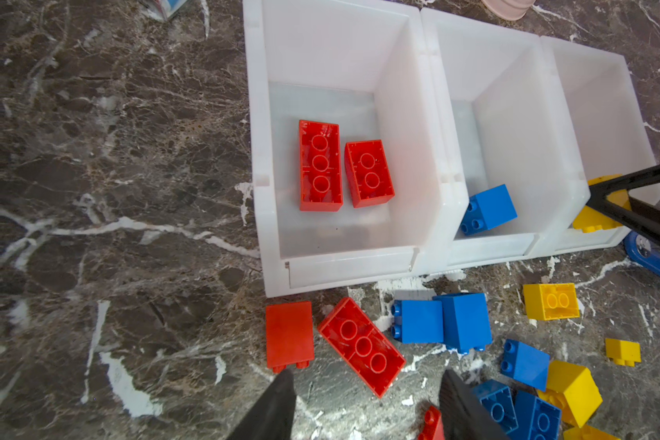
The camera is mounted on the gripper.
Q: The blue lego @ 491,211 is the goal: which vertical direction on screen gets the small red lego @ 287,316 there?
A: up
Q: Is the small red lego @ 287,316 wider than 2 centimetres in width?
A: Yes.
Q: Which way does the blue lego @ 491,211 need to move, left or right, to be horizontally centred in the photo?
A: left
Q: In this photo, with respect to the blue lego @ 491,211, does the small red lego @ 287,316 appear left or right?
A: left
